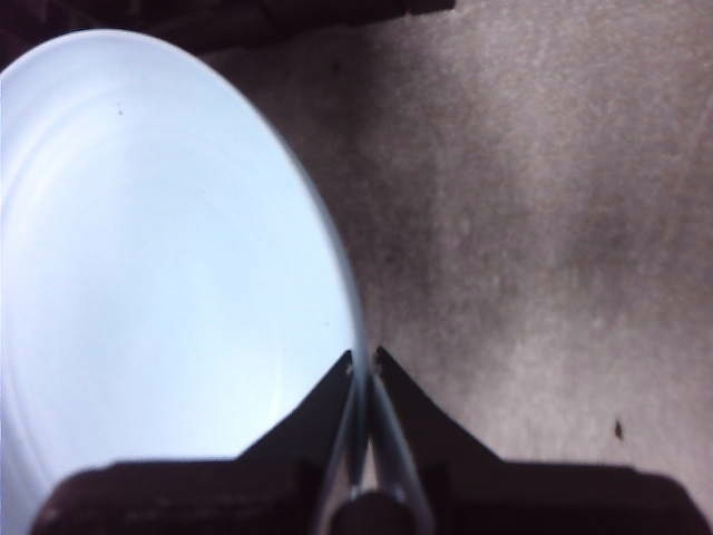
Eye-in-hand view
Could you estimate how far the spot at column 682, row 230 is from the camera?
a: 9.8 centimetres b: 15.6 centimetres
b
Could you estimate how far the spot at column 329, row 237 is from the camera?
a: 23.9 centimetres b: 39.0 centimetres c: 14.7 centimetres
c
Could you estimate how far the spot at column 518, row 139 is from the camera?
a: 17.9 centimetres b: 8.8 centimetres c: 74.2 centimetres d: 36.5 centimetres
a
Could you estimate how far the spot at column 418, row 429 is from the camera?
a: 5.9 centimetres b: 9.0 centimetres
b
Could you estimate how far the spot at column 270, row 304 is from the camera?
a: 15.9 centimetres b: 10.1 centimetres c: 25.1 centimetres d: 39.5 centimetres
a
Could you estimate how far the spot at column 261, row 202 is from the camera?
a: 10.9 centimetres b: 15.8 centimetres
b
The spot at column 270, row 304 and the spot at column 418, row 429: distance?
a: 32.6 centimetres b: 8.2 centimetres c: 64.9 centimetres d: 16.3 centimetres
b
